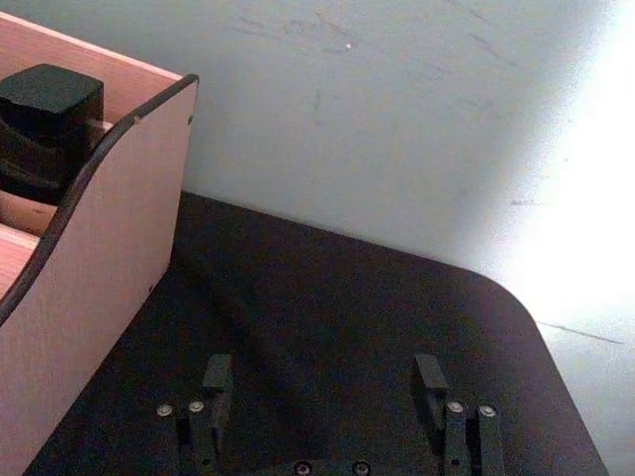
Prompt: Can you tell how far the spot at (x=213, y=333) is from the camera? (in centimeters)
Response: 27.6

Prompt: Distance between the spot at (x=416, y=170) and the box located at (x=78, y=248) please
(in centimeters)
Response: 27.4

Prompt: Pick the nearer of the spot at (x=494, y=115) and the box located at (x=78, y=248).
Response: box located at (x=78, y=248)

Prompt: Compare the depth of the spot at (x=595, y=432) and the spot at (x=390, y=281). Which is farther?
Response: spot at (x=595, y=432)

Prompt: please estimate depth for the spot at (x=446, y=339)
(in centimeters)
Response: 34.0

Prompt: Checking: how far is the spot at (x=227, y=149) from my camera right now? (in centimeters)
Response: 36.6

